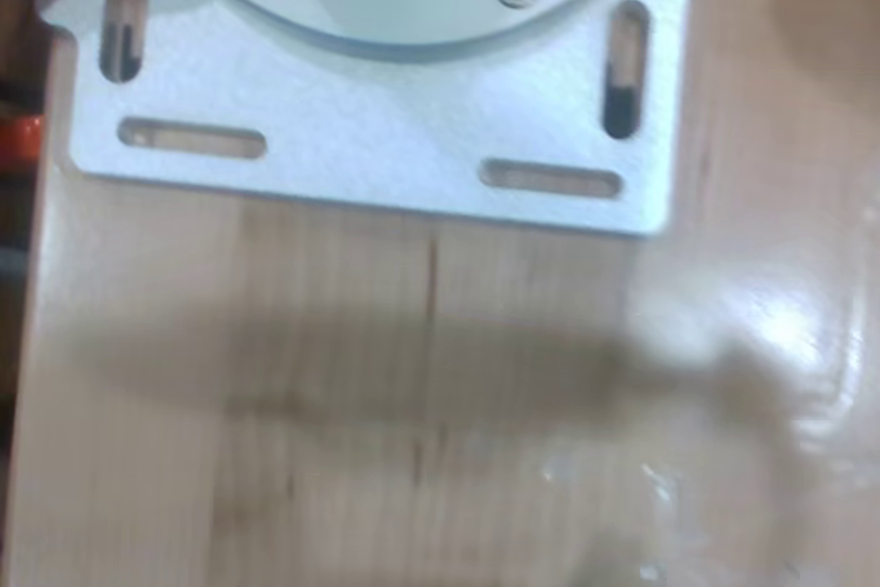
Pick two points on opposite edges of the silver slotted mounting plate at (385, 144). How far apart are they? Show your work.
Actual size ≈ 12.7 cm
Opposite edges: (70, 115), (677, 115)
Apparent size = 677 − 70 = 607 px
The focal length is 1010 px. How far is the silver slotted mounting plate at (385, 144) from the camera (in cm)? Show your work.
Distance from the camera = focal length × actual size / apparent size = 1010 × 12.7 / 607 = 21.1 cm
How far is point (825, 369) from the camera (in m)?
0.225
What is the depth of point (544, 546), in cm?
22.5
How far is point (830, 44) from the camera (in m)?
0.222
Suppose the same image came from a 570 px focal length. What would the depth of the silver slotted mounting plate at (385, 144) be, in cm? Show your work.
Distance from the camera = focal length × actual size / apparent size = 570 × 12.7 / 607 = 11.9 cm
